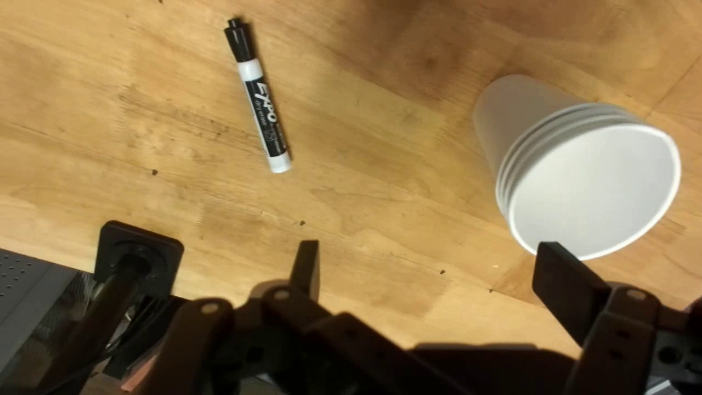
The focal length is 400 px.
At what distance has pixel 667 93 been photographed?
1.079 ft

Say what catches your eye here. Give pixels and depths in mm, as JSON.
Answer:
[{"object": "topmost cup", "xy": [595, 189], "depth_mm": 217}, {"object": "black marker", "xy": [262, 109], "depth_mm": 311}]

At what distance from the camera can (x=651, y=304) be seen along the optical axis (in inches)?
4.41

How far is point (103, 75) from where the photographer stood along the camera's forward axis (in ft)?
1.019

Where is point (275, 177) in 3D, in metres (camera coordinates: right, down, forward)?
(-0.070, -0.020, 0.364)

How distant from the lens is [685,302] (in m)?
0.466

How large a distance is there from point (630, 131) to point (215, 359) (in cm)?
20.7

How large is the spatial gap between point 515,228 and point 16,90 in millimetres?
381

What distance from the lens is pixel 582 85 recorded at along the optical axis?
323 mm

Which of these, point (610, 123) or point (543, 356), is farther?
point (610, 123)

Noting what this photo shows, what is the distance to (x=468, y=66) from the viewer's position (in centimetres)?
31.3

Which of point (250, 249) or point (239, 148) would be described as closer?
point (239, 148)

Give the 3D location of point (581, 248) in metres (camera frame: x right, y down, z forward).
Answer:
(0.136, 0.029, 0.239)

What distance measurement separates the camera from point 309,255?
140mm

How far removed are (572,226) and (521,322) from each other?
29.1 cm

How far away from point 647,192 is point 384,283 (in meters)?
0.275

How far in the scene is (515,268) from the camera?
432 millimetres

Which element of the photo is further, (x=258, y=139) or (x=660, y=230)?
(x=660, y=230)
